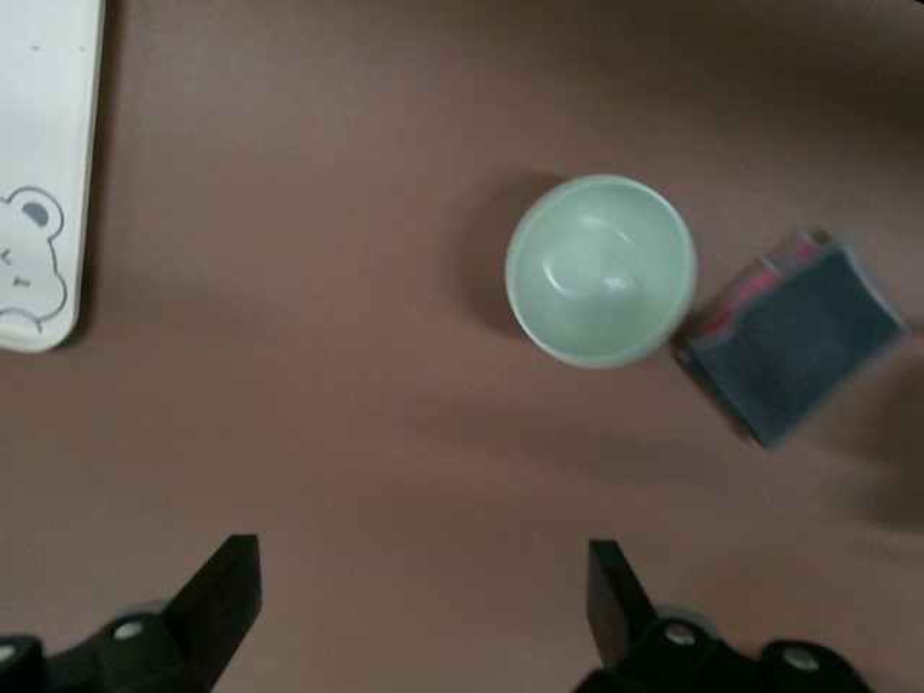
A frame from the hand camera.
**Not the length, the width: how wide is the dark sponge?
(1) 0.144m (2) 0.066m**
(1) 0.144m

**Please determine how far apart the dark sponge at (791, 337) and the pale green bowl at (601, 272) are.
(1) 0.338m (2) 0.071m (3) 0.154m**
(3) 0.154m

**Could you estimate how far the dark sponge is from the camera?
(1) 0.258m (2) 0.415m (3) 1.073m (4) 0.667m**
(2) 0.415m

